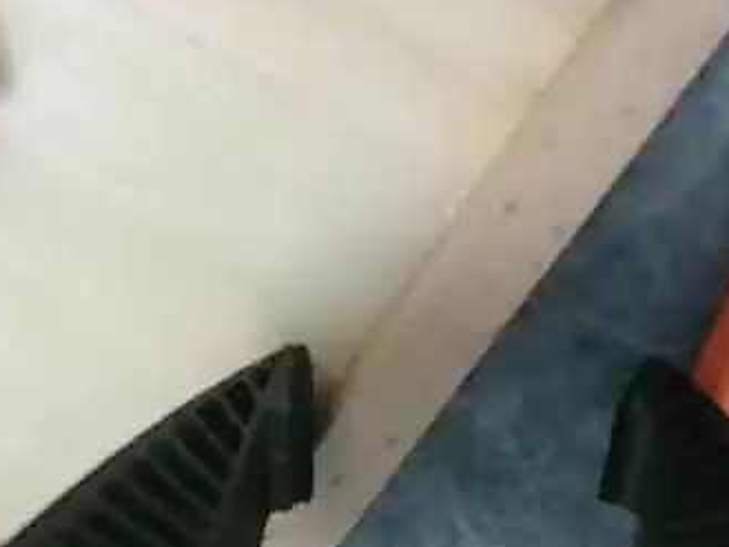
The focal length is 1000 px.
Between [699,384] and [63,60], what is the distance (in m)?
0.078

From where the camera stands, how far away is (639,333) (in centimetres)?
12.0

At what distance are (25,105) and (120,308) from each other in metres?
0.026

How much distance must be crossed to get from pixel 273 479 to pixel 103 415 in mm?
26

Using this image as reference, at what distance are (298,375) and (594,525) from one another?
46 millimetres

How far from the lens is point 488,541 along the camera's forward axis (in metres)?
0.131

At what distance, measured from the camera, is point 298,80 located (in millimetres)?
108

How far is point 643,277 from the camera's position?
0.386ft

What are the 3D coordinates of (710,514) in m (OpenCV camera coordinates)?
(0.032, 0.023, 0.094)

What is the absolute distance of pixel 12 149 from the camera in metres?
0.109

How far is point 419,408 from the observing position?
0.384 feet

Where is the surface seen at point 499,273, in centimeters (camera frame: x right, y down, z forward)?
(1.5, 0.0, 11.0)

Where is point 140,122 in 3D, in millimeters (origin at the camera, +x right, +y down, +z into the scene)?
(-24, -16, 109)

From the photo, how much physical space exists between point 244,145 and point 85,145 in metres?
0.017

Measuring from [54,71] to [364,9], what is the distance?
0.034m

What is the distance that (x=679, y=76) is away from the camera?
10.1 centimetres

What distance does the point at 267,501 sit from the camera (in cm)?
11.0

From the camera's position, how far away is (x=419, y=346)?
11.4 centimetres
